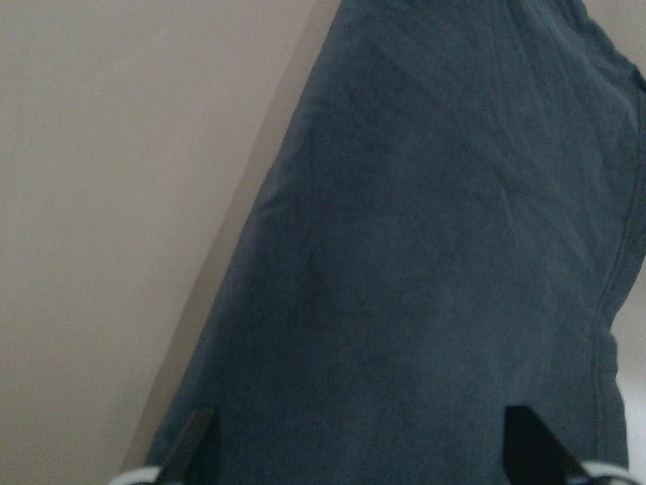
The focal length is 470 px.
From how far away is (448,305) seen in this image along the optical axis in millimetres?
289

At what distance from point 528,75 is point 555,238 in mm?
126

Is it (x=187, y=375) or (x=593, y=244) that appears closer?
(x=187, y=375)

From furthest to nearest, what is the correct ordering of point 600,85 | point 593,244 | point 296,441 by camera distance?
point 600,85, point 593,244, point 296,441

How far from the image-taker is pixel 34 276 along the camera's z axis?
0.664ft

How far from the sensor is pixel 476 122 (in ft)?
1.053

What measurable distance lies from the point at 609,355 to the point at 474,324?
0.146m

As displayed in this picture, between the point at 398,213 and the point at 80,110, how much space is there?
0.178 metres

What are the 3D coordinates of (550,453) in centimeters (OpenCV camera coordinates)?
(5.7, 5.2, 11.8)

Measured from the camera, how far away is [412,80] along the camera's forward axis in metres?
0.299

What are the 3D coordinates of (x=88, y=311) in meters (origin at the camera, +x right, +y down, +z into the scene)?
(-0.106, 0.030, 0.211)

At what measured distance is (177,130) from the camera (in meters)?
0.245

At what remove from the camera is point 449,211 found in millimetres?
302

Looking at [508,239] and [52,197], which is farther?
[508,239]

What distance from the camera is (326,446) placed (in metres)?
0.238

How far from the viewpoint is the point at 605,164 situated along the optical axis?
391 mm

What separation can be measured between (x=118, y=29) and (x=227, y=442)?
20.9 cm

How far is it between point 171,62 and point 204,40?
0.025 meters

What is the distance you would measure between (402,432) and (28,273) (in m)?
0.201

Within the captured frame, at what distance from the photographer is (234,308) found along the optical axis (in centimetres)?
23.0

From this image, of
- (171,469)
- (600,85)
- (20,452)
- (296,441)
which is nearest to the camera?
(171,469)

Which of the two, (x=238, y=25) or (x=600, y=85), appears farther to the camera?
(x=600, y=85)

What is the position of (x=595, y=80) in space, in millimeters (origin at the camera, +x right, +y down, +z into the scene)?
(230, -140, 397)
